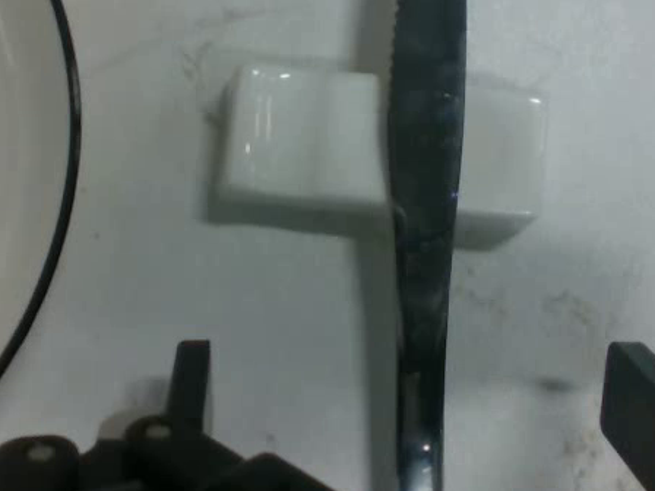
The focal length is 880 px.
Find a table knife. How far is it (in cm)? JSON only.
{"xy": [430, 224], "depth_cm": 19.7}
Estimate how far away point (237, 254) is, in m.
0.21
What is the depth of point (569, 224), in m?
0.21
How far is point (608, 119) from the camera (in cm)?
21.5
